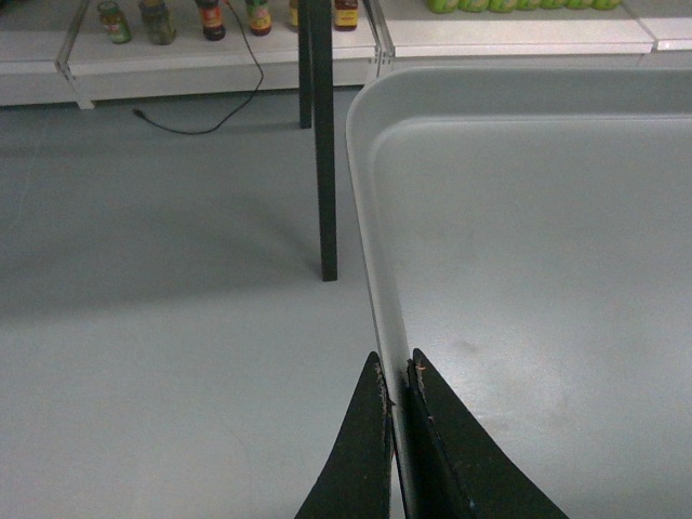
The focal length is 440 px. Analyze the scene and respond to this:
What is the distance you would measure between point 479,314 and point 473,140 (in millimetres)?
68

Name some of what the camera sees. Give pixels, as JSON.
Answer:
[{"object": "black cable", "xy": [201, 133]}]

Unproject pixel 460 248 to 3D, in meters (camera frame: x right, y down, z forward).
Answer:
(0.031, -0.005, 0.125)

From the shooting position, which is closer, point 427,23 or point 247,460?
point 247,460

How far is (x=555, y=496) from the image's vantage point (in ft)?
0.301

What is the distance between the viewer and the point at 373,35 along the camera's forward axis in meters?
1.373

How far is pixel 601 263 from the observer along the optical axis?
12.5cm

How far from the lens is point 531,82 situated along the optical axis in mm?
149

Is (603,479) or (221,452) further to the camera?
(221,452)

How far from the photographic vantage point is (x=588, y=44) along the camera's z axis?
4.606 ft

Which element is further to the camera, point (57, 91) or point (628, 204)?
point (57, 91)

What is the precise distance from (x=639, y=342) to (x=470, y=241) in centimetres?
5.1

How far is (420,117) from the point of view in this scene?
0.152m

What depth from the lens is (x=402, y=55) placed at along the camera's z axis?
135.8 centimetres

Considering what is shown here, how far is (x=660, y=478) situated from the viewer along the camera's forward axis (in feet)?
0.311

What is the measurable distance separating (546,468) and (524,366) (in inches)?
0.92

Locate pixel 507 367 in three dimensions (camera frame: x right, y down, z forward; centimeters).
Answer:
(3.8, 2.5, 10.6)

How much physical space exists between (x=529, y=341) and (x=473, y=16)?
64.68 inches
